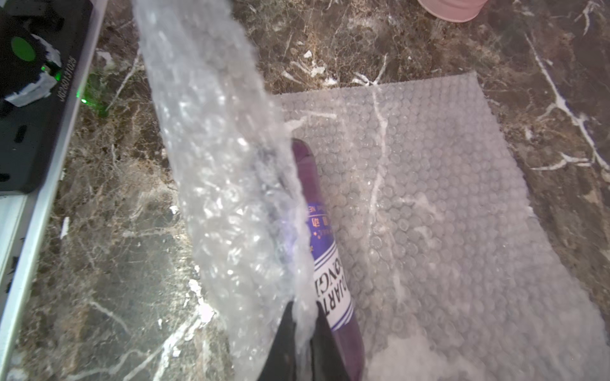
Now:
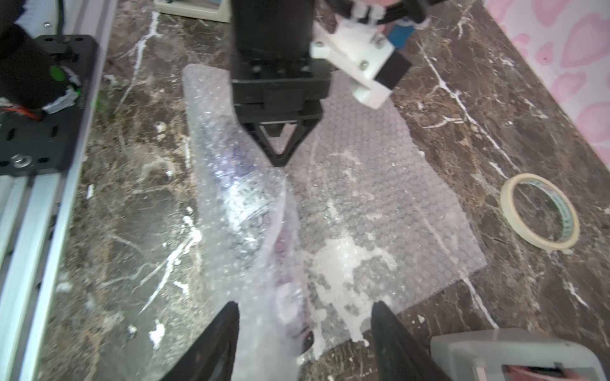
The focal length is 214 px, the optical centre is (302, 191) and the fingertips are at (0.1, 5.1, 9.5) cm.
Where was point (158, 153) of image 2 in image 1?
[161, 177]
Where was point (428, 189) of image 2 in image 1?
[539, 268]
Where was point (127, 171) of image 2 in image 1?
[118, 200]
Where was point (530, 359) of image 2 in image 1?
out of view
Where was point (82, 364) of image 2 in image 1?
out of view
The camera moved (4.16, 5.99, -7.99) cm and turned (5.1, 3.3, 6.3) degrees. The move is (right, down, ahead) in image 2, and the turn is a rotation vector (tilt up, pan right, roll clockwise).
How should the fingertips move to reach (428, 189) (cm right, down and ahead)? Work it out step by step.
In image 1: (539, 268)
Lens distortion: small
Without the rotation = (539, 268) rotated by (-5.1, -3.3, -6.3) degrees = (527, 259)
Disparity in x = 527 - 428 = 99 px
Pixels from centre = 527 - 302 = 225 px
Depth = (focal length * move right - pixels from centre * move ahead) / disparity = (214 * 4.16 - 225 * (-7.99)) / 99 = (890.24 - (-1797.75)) / 99 = 2687.99 / 99 = 27.2 cm
Right of the camera = (x - centre x) * depth / focal length = (428 - 302) * 27.2 / 214 = 16.0 cm
Down from the camera = (y - centre y) * depth / focal length = (189 - 191) * 27.2 / 214 = -0.3 cm
Offset = (right, down, depth) - fingertips = (16.0, -0.3, 27.2) - (0.1, 5.1, 9.5) = (15.9, -5.4, 17.7) cm
If I closed now, would that point be between the fingertips? no
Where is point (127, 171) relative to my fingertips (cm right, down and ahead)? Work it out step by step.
In image 1: (118, 200)
Lens distortion: small
Without the rotation = (118, 200) rotated by (-5.1, -3.3, -6.3) degrees = (96, 242)
Disparity in y = 242 - 171 = 71 px
Pixels from centre = 242 - 191 = 51 px
Depth = (focal length * move down - pixels from centre * move ahead) / disparity = (214 * 5.99 - 51 * (-7.99)) / 71 = (1281.86 - (-407.49)) / 71 = 1689.35 / 71 = 23.8 cm
Right of the camera = (x - centre x) * depth / focal length = (127 - 302) * 23.8 / 214 = -19.5 cm
Down from the camera = (y - centre y) * depth / focal length = (171 - 191) * 23.8 / 214 = -2.2 cm
Offset = (right, down, depth) - fingertips = (-19.5, -2.2, 23.8) - (0.1, 5.1, 9.5) = (-19.6, -7.3, 14.3) cm
If I closed now, would that point be between the fingertips? no
